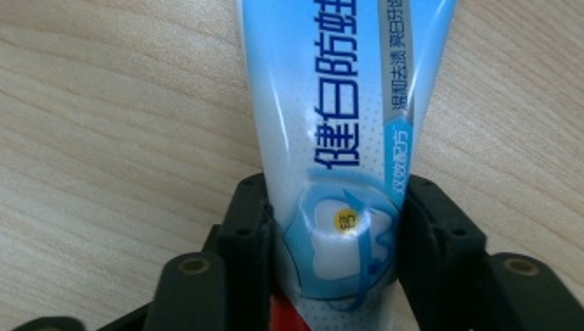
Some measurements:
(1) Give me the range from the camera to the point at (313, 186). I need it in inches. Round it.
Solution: About 3in.
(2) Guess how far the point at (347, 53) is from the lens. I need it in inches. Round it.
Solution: About 3in.
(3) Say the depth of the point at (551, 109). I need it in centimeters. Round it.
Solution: About 11cm.
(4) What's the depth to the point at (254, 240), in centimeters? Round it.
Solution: About 7cm.
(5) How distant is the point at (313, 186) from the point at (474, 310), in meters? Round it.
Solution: About 0.04m.
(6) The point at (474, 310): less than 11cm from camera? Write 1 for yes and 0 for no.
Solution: 1
